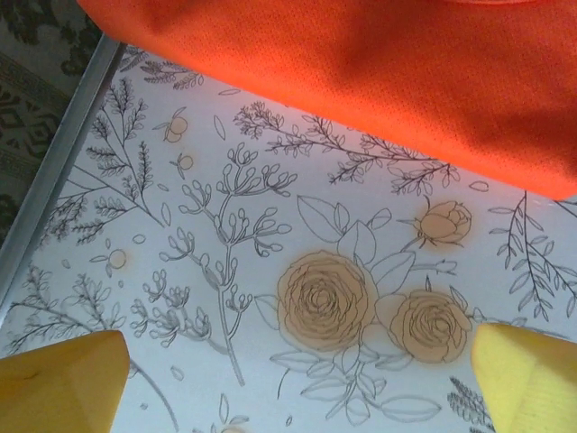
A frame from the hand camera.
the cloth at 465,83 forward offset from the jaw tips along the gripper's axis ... 0.064 m
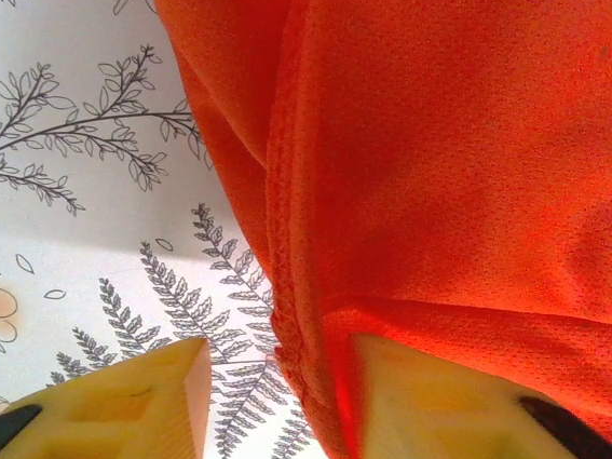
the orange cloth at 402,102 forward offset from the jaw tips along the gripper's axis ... 0.019 m
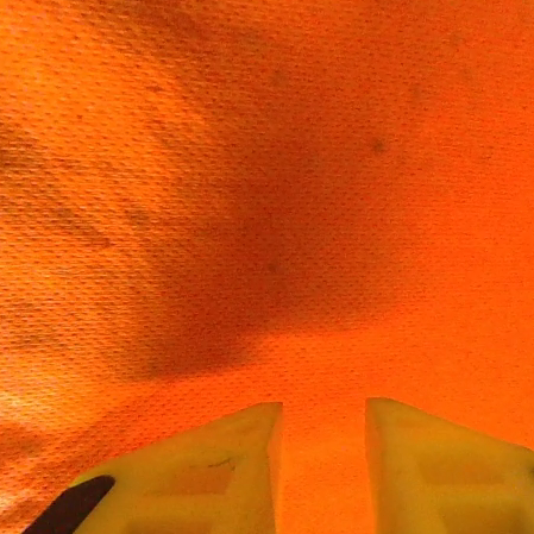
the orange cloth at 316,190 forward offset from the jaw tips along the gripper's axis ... 0.022 m
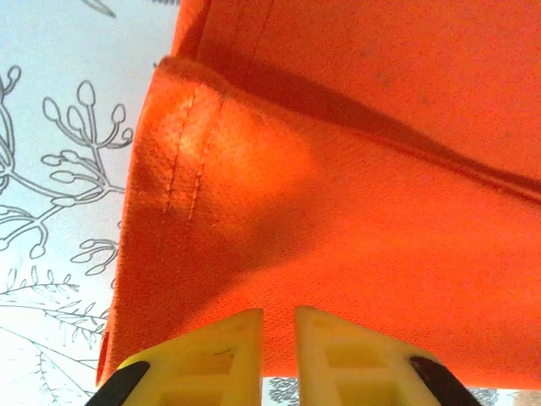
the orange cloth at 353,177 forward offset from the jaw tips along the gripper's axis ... 0.021 m
